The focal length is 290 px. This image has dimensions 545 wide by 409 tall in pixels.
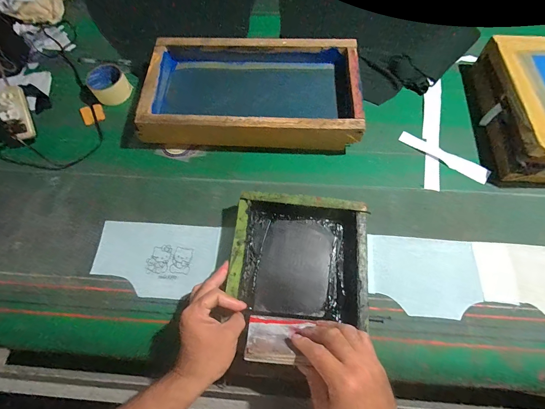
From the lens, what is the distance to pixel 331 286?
0.507 meters

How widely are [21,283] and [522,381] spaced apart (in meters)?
0.868

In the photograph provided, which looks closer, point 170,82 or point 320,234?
point 320,234

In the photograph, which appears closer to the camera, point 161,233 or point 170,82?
point 161,233

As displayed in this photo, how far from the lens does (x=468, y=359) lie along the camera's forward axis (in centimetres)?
46.8

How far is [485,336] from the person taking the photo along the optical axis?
0.472 metres

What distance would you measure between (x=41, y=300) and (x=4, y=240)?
156 millimetres

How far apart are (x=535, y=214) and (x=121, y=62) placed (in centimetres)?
99.6

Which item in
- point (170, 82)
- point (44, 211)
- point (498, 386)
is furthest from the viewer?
point (170, 82)

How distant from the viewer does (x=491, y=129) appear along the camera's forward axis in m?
0.632

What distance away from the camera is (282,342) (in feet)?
1.295

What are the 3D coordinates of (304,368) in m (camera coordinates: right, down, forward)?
(0.041, 0.211, 0.374)

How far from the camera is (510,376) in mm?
459

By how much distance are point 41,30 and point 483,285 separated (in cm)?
127.3

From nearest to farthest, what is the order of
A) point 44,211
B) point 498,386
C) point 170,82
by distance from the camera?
point 498,386 → point 44,211 → point 170,82

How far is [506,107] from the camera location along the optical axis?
1.934ft

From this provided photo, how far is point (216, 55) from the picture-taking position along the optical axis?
0.677 m

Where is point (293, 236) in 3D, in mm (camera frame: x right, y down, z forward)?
(40, 59, 540)

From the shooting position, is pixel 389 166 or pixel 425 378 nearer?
pixel 425 378

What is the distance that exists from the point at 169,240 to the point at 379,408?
423 mm

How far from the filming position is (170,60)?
67.4cm

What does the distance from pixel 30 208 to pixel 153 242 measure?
0.892ft

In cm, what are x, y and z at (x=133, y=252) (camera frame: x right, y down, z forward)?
(-26.1, 9.0, 54.8)
